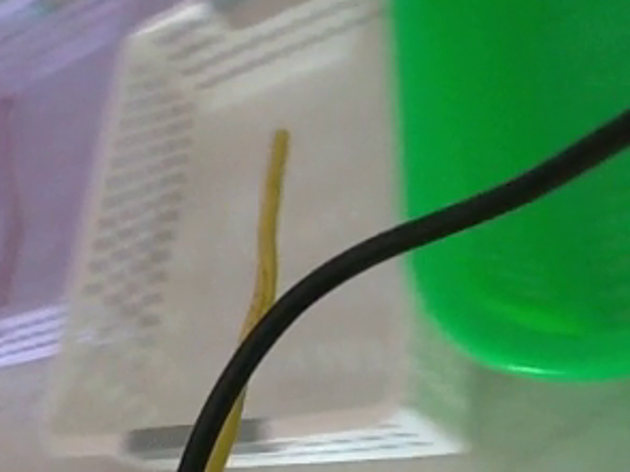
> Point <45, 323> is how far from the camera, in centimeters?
51 cm
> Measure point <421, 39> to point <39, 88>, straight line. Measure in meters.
0.48 m
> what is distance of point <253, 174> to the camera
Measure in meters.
0.55 m
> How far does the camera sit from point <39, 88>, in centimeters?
76 cm
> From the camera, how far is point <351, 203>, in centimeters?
49 cm
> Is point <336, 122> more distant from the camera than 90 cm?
no
